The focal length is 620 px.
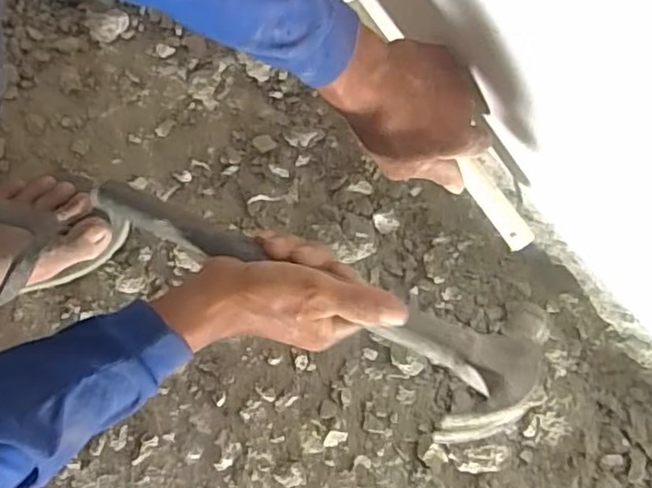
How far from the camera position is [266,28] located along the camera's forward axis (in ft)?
1.194

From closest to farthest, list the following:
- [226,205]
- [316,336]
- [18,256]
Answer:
[316,336]
[18,256]
[226,205]

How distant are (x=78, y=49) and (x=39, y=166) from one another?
13.3 cm

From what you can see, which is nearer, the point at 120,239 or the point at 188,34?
the point at 120,239

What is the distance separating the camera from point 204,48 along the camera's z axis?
64.1cm

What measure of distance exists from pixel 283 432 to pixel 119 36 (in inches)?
16.99

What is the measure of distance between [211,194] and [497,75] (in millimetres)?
295

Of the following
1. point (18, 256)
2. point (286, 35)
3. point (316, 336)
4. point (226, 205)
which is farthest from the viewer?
point (226, 205)

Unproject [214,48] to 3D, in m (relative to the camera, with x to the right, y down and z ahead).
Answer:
(-0.114, -0.200, 0.639)

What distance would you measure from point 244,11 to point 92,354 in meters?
0.218

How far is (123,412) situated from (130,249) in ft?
0.791

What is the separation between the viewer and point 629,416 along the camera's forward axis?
21.96 inches

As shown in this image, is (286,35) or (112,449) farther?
(112,449)

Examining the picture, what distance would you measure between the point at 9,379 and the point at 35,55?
414 millimetres

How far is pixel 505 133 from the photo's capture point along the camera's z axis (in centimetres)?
49.5

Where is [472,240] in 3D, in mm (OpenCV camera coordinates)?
(139, -3, 595)

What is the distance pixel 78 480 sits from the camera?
21.65 inches

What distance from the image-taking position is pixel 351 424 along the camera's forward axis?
562 mm

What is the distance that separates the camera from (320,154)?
0.613 metres

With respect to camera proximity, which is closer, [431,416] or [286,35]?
[286,35]

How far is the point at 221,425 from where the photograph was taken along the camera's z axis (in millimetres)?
560

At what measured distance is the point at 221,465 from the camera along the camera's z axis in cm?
54.9

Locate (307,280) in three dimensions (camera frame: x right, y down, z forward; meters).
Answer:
(-0.011, 0.023, 0.397)
